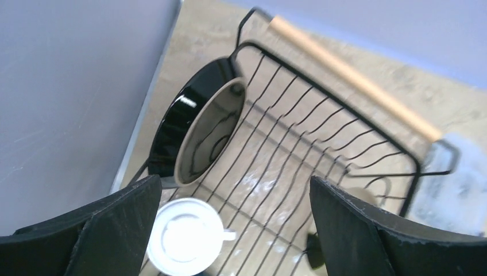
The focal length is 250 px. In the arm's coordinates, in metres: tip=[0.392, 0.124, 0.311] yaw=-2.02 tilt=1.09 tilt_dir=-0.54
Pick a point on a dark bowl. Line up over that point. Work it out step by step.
Dark bowl: pixel (200, 120)
Where the gripper would land: (210, 194)
Error right in the image ≈ -0.023 m
Error up in the image ≈ 0.073 m
Image right, in the arm's axes = (cos(yaw), sin(yaw)) = (cos(-2.02), sin(-2.02)) = (-0.434, -0.901)
Image up, in the arm's axes = (-sin(yaw), cos(yaw)) = (0.901, -0.434)
Move = error right · image right + error up · image up = -0.023 · (-0.434, -0.901) + 0.073 · (0.901, -0.434) = (0.076, -0.011) m
Goal = tip + move = (0.392, 0.124) + (0.076, -0.011) = (0.468, 0.113) m
Length of the move = √(0.076² + (-0.011)²) = 0.077 m
Lined up to begin with (within 0.02 m)? 0.077 ≥ 0.02, so no
